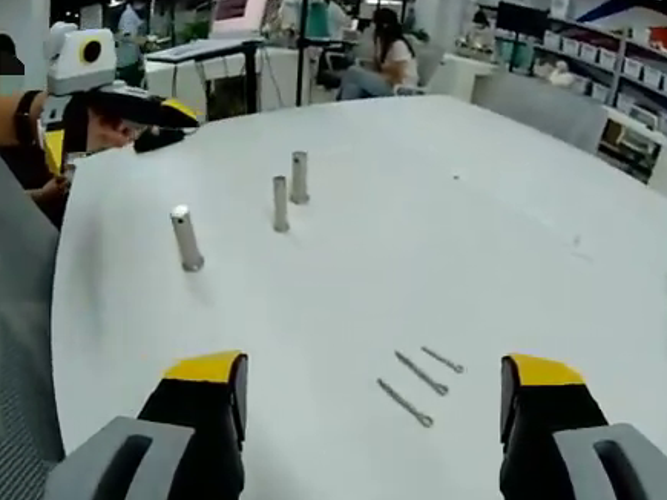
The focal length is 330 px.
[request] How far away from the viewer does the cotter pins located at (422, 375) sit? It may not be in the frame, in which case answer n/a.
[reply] Maybe 0.23 metres.
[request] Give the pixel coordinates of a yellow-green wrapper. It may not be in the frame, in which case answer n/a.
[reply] n/a
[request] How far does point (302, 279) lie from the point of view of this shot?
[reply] 0.30 metres.
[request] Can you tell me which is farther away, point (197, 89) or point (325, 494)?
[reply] Point (197, 89), I'd say.
